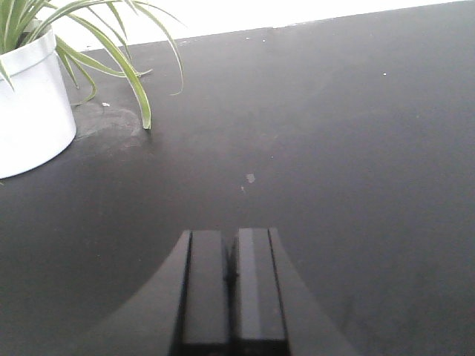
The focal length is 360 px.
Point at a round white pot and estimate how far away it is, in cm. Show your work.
Location: (37, 120)
Edge pixels: (38, 38), (38, 165)
Size in pixels = 165 - 38 = 127 px
Actual size: about 14.0 cm
Depth = focal length * actual size / size in pixels = 360 * 14.0 / 127 = 39.7 cm
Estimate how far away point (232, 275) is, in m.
0.10
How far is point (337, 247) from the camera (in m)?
0.27
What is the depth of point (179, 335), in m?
0.08
